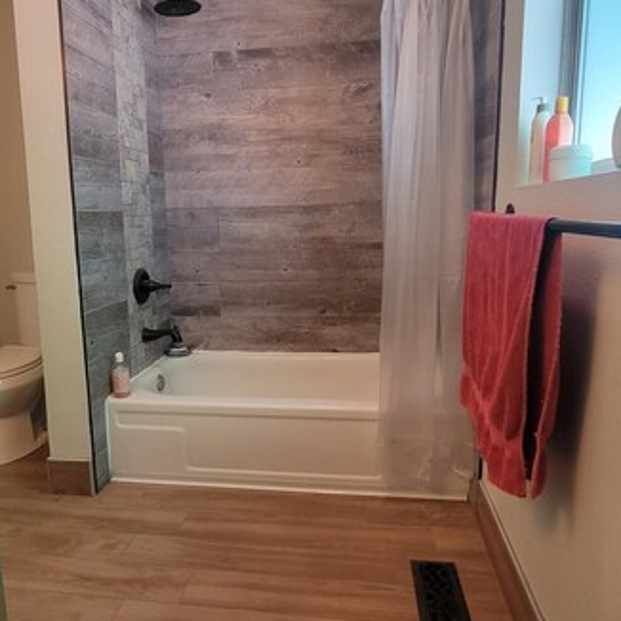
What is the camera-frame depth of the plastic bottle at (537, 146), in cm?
124.8
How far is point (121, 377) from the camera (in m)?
2.020
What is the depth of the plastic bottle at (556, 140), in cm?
113.6
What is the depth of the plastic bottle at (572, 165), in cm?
108.1
